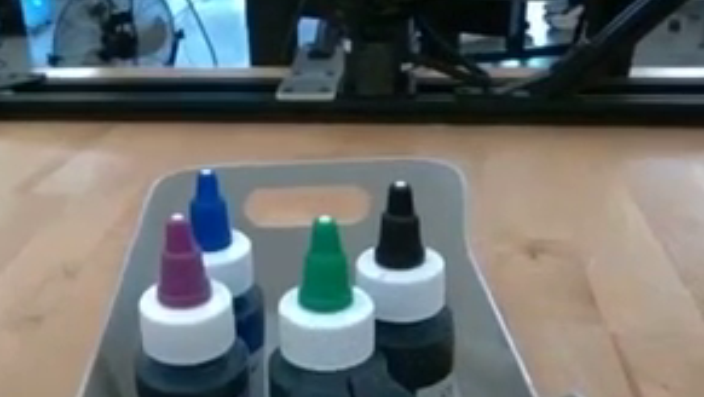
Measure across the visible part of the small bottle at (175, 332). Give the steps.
Physical size ≈ 2.7 cm
Edge pixels: (141, 332), (233, 332)
Size in pixels = 233 − 141 = 92 px
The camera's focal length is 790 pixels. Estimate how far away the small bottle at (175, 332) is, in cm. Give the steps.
Depth = focal length × physical size / size in pixels = 790 × 2.7 / 92 = 23.2 cm
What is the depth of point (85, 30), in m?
3.48
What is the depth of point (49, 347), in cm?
39.3
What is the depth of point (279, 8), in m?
1.09
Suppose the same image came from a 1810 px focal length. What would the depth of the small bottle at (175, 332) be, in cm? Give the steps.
Depth = focal length × physical size / size in pixels = 1810 × 2.7 / 92 = 53.1 cm
